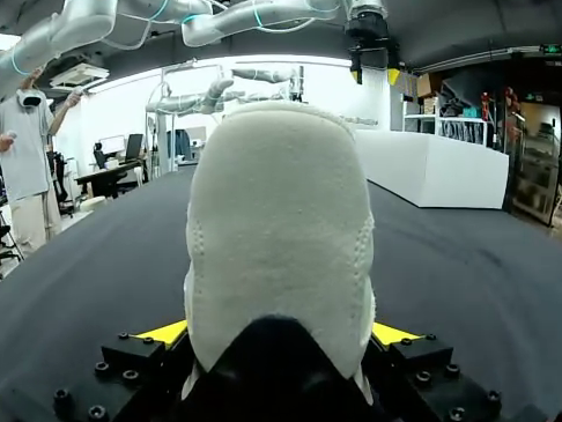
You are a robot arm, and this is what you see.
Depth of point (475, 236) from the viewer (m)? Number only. 0.283
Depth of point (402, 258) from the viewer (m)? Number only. 0.232
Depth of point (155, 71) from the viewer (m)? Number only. 3.812
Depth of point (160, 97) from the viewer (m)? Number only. 1.605
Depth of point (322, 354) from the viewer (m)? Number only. 0.064
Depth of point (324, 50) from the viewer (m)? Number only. 3.939
